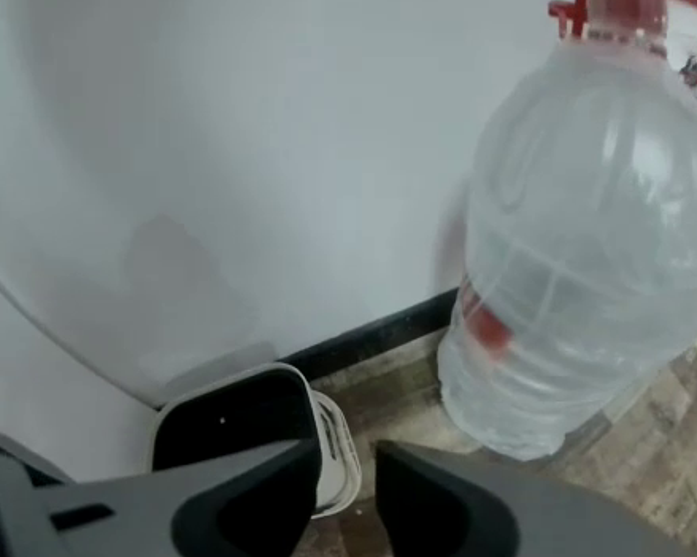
The surface at (197,373) and the surface at (150,464) are 7.0 inches apart.
Seen from the camera, the surface at (150,430) lies at a depth of 12.4 inches.
The additional distance from the camera to the surface at (245,319), beyond the surface at (381,175), is 2.3 inches.
In the comparison between the surface at (150,464) and the surface at (385,364), the closer to the camera is the surface at (150,464).
